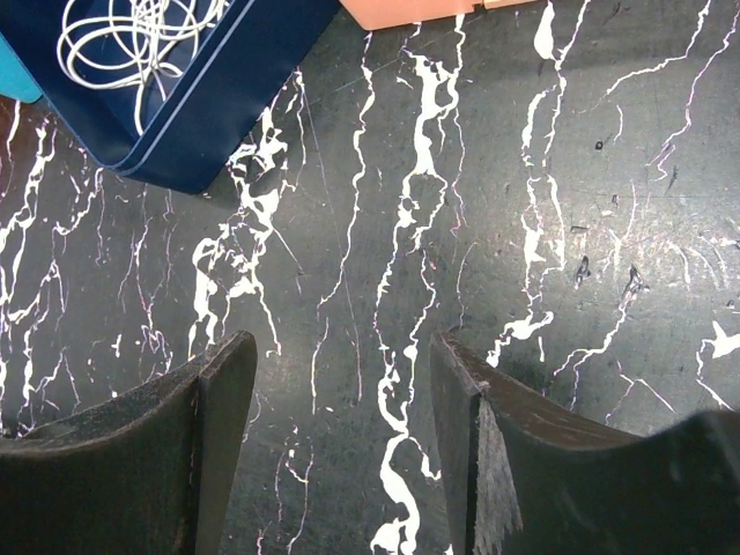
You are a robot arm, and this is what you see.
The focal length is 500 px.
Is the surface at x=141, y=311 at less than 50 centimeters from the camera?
yes
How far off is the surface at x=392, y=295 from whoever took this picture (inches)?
about 10.4 inches
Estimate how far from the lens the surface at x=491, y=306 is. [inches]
about 9.5 inches
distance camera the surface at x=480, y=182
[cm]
about 24.7 centimeters
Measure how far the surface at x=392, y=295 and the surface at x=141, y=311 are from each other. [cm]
about 18.2 centimeters
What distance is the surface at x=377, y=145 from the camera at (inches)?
about 10.7 inches
